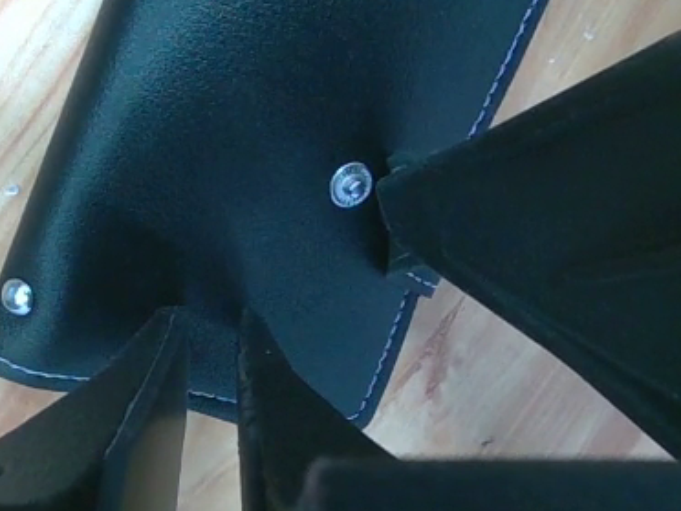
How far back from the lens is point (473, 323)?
19.2 cm
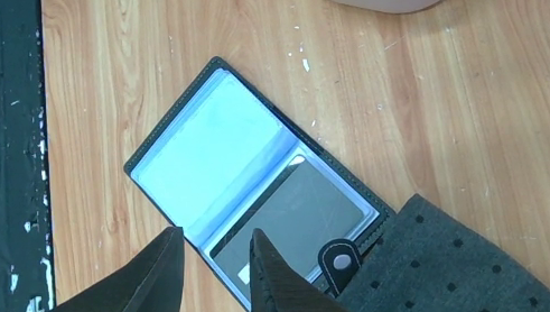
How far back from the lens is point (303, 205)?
28.8 cm
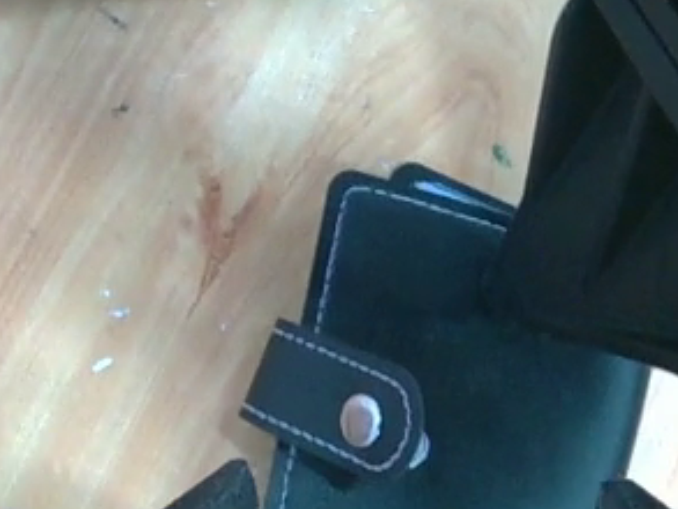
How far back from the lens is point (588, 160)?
16.8 cm
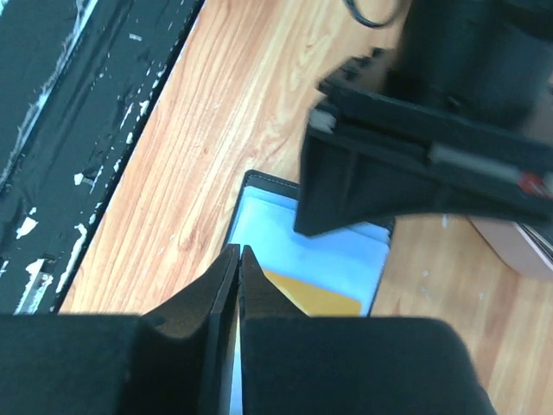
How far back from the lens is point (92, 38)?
24.5 cm
